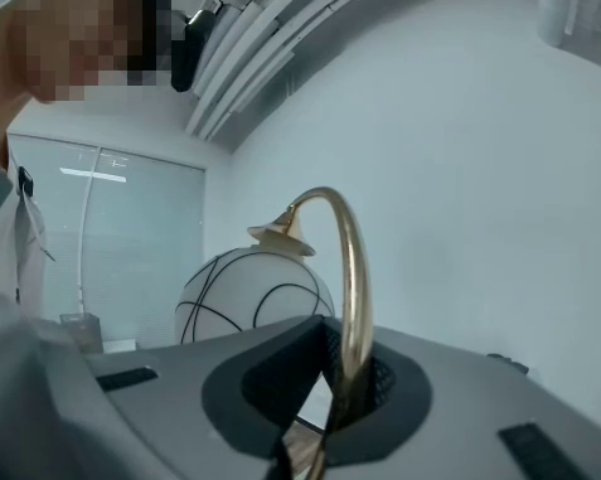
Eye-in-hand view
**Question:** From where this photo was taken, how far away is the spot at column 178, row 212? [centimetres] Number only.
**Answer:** 176

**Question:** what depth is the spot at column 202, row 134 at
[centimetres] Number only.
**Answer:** 190

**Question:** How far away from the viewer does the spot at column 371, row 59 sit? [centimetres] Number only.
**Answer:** 81

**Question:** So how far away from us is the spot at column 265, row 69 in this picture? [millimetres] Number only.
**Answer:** 1183

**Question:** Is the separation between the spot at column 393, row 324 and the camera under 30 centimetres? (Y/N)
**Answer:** N

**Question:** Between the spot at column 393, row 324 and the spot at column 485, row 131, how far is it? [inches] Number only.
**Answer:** 35

